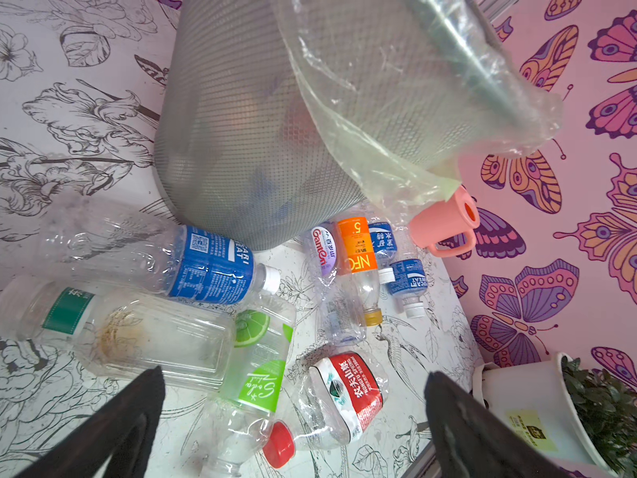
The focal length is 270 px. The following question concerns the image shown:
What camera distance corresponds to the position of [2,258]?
191 millimetres

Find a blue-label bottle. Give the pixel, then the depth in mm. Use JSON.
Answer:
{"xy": [207, 265], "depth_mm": 237}

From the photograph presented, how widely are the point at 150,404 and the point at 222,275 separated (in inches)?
6.61

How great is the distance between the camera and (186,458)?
22.9 cm

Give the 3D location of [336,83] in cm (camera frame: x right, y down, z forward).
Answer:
(0.8, -7.0, 12.9)

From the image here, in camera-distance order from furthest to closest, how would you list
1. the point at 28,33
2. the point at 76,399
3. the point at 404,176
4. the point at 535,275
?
the point at 535,275
the point at 28,33
the point at 76,399
the point at 404,176

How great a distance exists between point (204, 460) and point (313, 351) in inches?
6.33

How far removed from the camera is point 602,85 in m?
0.54

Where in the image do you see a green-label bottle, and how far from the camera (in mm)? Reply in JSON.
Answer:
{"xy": [260, 372], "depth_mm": 240}

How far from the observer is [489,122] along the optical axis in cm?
14.2

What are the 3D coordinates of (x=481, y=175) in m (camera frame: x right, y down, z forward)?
(0.386, -0.142, 0.677)

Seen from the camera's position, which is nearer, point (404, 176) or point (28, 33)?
point (404, 176)

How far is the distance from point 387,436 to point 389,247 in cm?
25.3

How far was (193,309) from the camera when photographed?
250 millimetres

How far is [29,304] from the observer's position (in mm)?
164

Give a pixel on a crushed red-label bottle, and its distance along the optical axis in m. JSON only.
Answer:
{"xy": [348, 392], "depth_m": 0.322}

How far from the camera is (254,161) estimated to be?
0.19 meters

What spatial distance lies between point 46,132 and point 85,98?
58 mm

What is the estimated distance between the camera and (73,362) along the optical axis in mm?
200

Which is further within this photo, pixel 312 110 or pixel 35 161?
pixel 35 161

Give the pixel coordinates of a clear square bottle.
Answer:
(111, 327)
